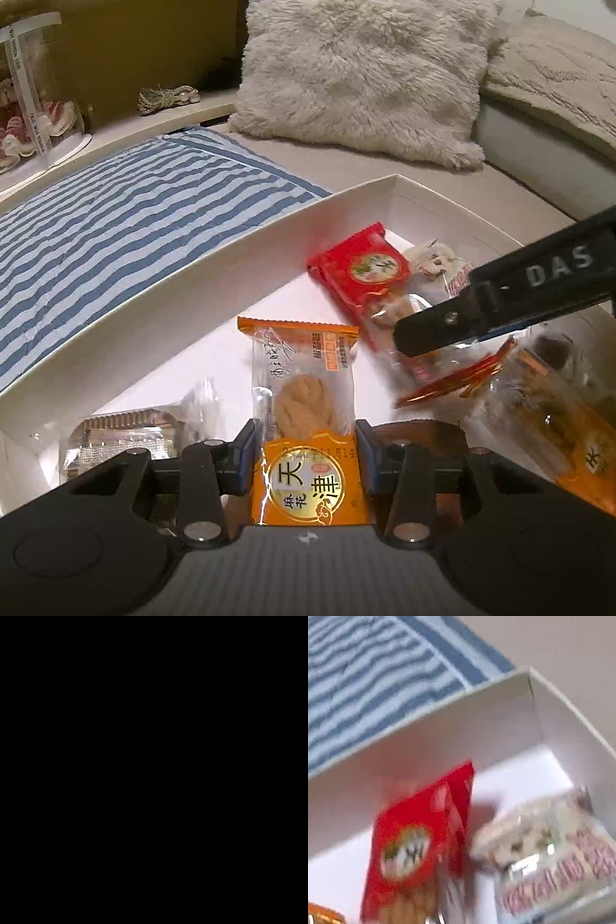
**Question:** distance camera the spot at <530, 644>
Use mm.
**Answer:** 307

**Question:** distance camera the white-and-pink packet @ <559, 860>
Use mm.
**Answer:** 167

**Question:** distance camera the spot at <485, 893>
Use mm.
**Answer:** 189

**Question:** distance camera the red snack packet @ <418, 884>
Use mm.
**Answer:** 170

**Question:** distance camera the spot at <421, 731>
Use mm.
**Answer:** 210

